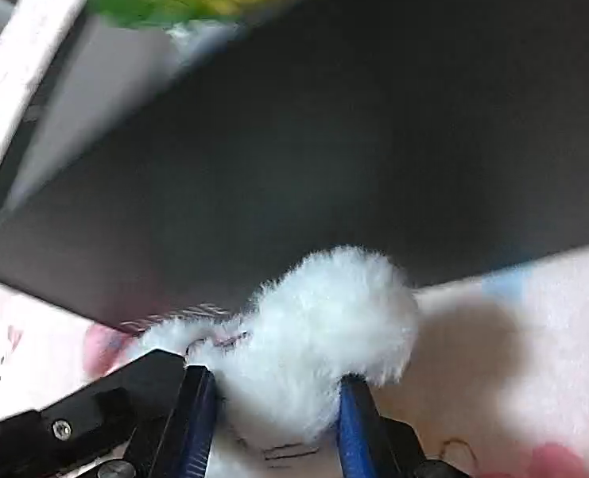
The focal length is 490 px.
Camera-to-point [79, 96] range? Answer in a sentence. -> I'd say 21.5 cm.
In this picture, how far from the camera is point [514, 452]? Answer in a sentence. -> I'd estimate 10.1 cm.
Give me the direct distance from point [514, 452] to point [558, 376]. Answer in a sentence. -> My estimate is 2.1 cm.
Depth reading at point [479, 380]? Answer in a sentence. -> I'd say 11.5 cm.
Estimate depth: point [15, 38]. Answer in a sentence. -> That's 95.0 cm.
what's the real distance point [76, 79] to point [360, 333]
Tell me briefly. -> Close to 19.1 cm.
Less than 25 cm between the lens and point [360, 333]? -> Yes.
